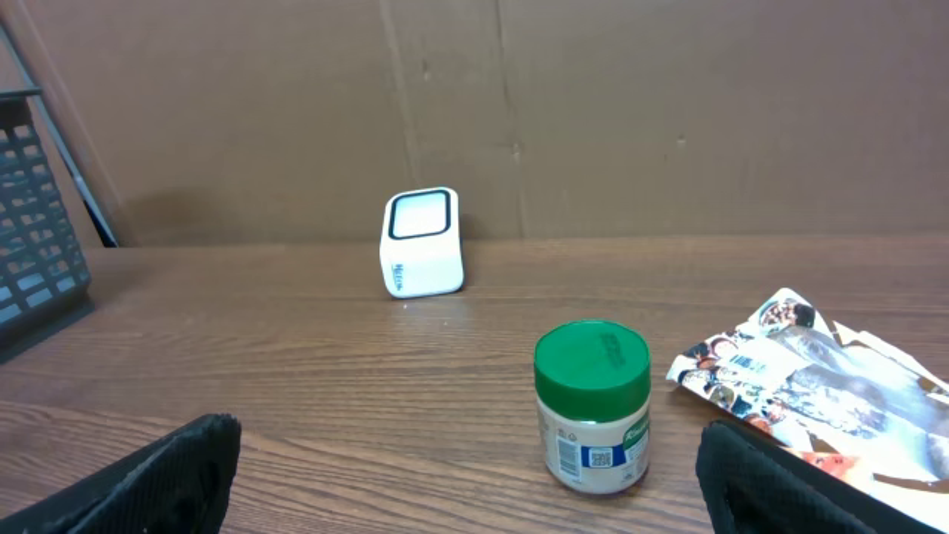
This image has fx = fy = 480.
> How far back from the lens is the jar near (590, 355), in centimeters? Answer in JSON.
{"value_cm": 27.4}
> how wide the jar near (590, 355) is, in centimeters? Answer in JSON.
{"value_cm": 5.9}
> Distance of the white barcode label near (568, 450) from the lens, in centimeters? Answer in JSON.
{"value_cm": 27.2}
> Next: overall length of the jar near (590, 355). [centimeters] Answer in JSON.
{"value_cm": 10.0}
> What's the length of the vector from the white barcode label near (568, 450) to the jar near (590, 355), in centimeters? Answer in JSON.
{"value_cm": 5.5}
